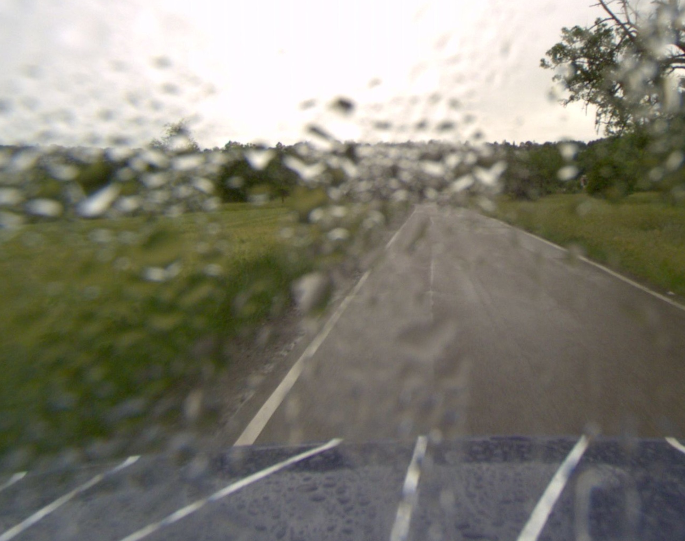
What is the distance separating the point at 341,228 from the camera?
1472cm

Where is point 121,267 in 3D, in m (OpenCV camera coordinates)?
(-3.97, -0.14, 9.95)

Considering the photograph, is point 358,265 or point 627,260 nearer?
point 627,260

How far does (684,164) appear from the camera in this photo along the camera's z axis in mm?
12200

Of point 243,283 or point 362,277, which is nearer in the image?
point 243,283

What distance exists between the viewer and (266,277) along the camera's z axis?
7.86 metres

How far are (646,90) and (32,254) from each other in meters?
17.8

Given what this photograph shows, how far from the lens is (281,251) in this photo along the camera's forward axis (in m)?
8.81

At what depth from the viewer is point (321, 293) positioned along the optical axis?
8.63 m

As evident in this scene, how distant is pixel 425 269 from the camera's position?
9.86 m

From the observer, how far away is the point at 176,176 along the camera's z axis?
51500mm

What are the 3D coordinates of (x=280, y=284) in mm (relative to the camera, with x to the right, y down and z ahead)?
(-874, 186, 7973)

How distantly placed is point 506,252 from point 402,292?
417 cm

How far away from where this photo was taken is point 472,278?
27.2 feet

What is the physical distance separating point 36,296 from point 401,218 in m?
22.2

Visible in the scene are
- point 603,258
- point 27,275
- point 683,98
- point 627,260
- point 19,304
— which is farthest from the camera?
point 683,98

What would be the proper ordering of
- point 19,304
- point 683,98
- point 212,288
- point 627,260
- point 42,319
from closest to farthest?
1. point 42,319
2. point 212,288
3. point 19,304
4. point 627,260
5. point 683,98

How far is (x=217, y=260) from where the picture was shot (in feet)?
28.8

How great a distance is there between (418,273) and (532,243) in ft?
15.3

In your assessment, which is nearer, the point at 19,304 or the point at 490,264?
the point at 19,304

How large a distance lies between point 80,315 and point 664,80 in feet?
52.2

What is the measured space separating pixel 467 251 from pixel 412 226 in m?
10.5

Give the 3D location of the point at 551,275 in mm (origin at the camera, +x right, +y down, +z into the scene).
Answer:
(3741, 116, 8171)
